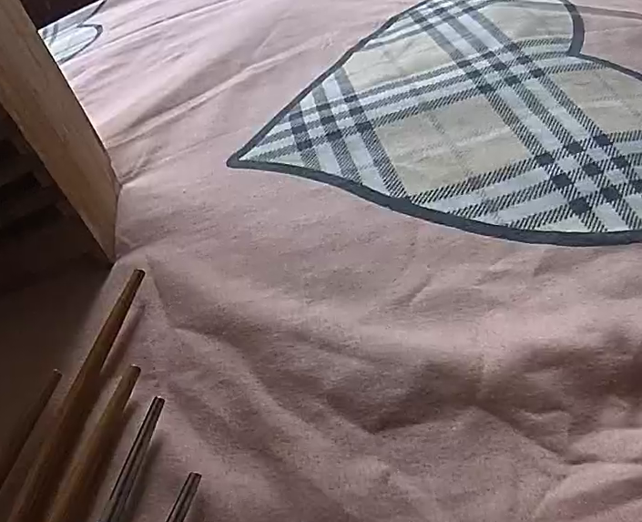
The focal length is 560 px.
Measured from the camera, the point at 124,99 is 29.7 cm away.
Checking the point at 60,258 against the point at 450,479, the one with less depth is the point at 450,479.
Of the point at 380,280 and the point at 510,374, the one with the larger depth is the point at 380,280.
